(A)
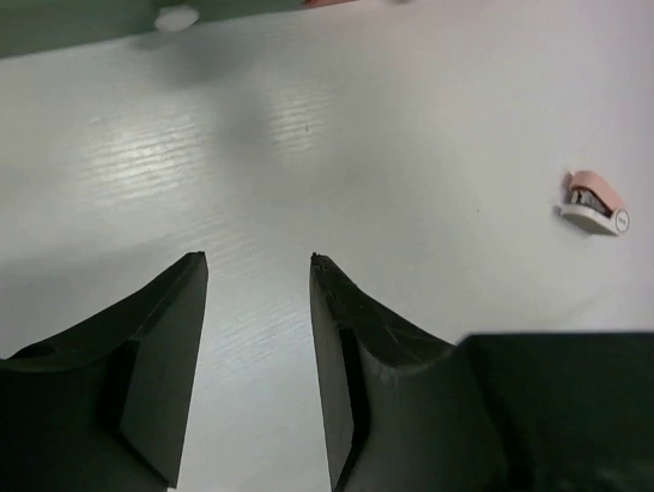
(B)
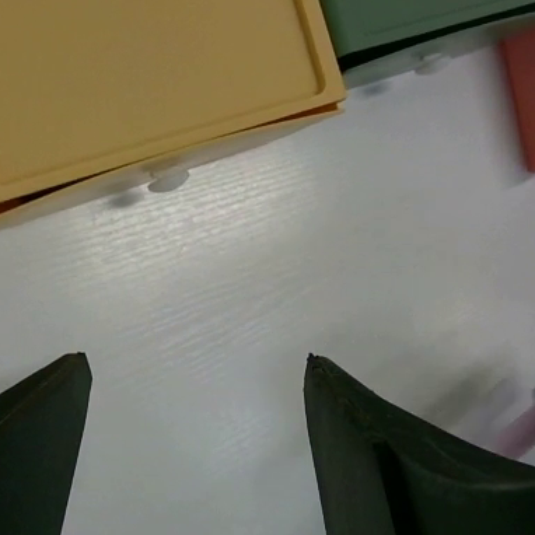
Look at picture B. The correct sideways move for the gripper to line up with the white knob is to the left.
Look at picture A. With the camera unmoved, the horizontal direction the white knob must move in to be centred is right.
